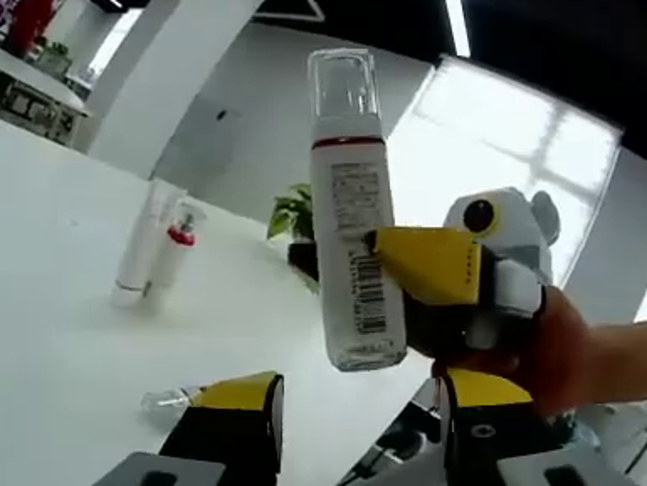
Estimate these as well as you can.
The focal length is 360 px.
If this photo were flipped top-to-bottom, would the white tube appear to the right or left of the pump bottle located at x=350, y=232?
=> left
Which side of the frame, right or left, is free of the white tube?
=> right
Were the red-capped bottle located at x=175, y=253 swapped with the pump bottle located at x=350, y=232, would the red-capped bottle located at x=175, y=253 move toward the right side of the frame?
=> yes
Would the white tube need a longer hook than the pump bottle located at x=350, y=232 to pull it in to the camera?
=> yes
